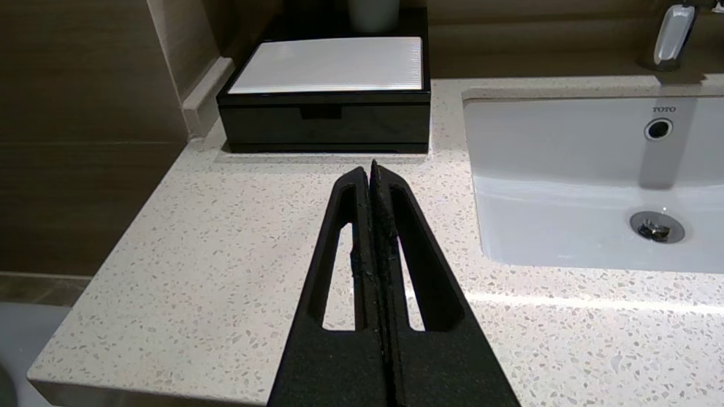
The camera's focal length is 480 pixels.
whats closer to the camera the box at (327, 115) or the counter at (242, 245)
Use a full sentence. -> Looking at the box at (327, 115) and the counter at (242, 245), what sits nearer the lens is the counter.
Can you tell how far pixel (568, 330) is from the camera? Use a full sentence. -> Seen from the camera, pixel (568, 330) lies at a depth of 32.3 centimetres.
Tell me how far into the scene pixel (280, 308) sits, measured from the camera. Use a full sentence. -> Pixel (280, 308) is at a depth of 34.9 centimetres.
